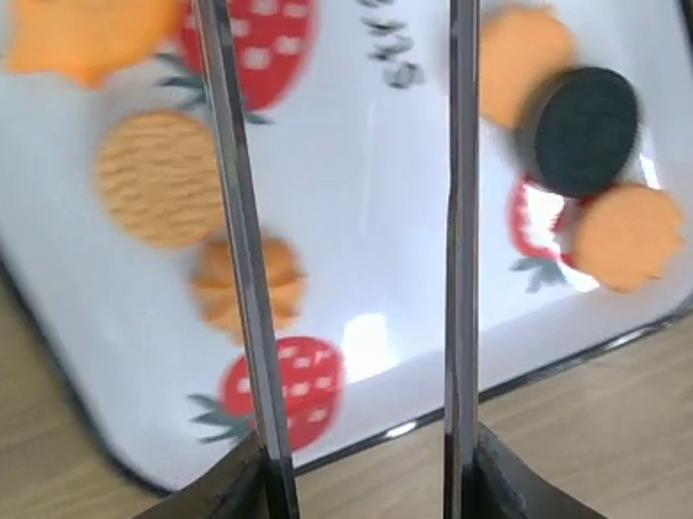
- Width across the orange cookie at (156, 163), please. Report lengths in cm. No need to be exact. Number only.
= 4
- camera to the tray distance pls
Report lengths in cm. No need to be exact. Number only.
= 26
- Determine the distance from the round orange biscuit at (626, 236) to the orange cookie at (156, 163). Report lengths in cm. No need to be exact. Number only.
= 17
